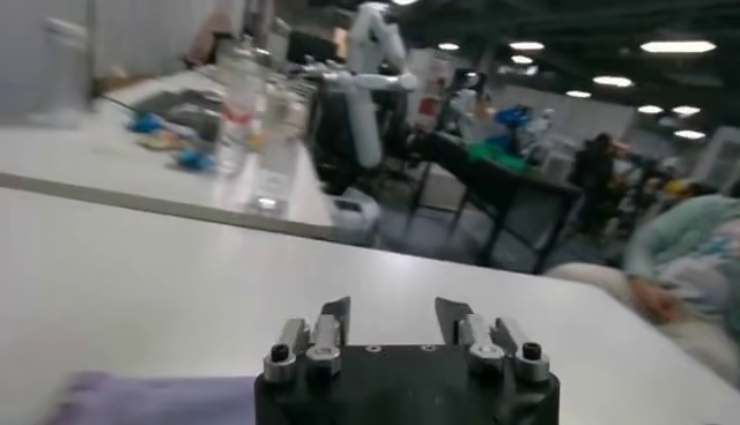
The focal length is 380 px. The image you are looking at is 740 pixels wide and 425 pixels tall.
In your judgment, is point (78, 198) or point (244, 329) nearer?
point (244, 329)

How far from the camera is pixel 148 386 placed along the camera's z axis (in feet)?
0.97

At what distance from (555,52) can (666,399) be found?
791.1 centimetres

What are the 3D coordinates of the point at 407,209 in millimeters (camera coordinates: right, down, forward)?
(345, -82, 3535)

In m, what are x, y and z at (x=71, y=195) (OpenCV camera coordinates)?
(-0.438, -0.033, 0.553)

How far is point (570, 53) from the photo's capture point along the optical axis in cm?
697.5

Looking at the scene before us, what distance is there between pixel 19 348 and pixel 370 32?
2.01 meters

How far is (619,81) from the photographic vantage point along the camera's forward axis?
6471 mm

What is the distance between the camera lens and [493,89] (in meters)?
7.31

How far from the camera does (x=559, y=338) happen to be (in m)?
0.55

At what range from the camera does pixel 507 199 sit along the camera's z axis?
7.648 feet

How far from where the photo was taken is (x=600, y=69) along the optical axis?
682.0cm

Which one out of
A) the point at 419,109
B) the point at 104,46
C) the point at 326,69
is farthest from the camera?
the point at 419,109

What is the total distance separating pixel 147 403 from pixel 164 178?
0.48m

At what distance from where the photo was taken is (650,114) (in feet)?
19.72

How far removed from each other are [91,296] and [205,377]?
0.15 m

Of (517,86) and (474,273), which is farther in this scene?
(517,86)

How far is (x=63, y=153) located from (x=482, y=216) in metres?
3.82

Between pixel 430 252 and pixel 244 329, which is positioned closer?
pixel 244 329

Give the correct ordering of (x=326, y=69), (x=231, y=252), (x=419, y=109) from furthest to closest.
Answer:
(x=419, y=109)
(x=326, y=69)
(x=231, y=252)

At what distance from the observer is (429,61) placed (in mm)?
4806

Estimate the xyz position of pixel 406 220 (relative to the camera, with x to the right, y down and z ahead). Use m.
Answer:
(0.310, 0.013, 3.281)

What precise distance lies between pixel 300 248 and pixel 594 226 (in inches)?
188.01
